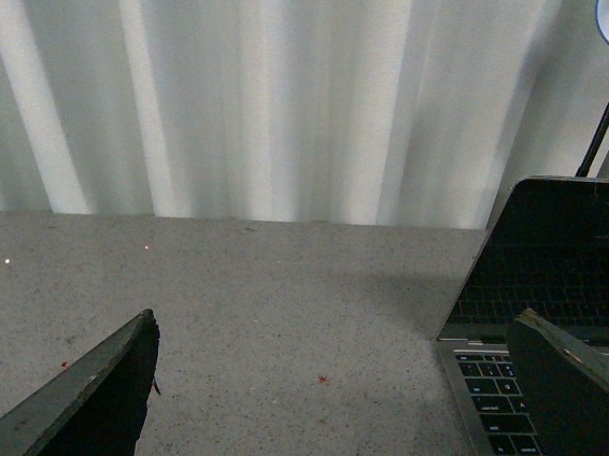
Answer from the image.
### What's the depth of point column 256, row 57 in this frame in centimetres? Just the number.
51.6

### Between point column 14, row 301 and point column 26, row 233, which is further from where the shot was taken?
point column 26, row 233

### Depth-wise, which is further back, point column 39, row 82 or point column 430, row 366?
point column 39, row 82

### Measure point column 430, row 366 to point column 39, row 82, straight line. Give it in centimetres. Just the number.
56.2

